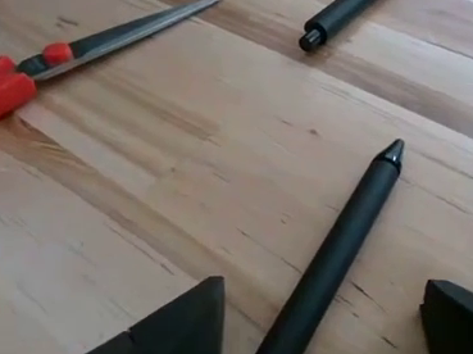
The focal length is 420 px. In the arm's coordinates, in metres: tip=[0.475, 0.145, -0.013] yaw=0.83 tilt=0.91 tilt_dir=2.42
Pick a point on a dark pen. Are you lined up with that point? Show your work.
Dark pen: pixel (318, 281)
Where the gripper would land if it went straight down: (329, 296)
Offset right in the picture ≈ -0.003 m
Offset up in the picture ≈ 0.004 m
Picture right, in the arm's axes = (cos(yaw), sin(yaw)) = (cos(0.83), sin(0.83)) = (0.675, 0.738)
Picture up, in the arm's axes = (-sin(yaw), cos(yaw)) = (-0.738, 0.675)
Move = offset right × picture right + offset up × picture up = -0.003 × (0.675, 0.738) + 0.004 × (-0.738, 0.675) = (-0.005, 0.000) m
Target = tip + move = (0.475, 0.145) + (-0.005, 0.000) = (0.470, 0.145) m
Length of the move = √((-0.005)² + 0.000²) = 0.005 m
Lined up (within 0.02 m)? 0.005 < 0.02, so yes
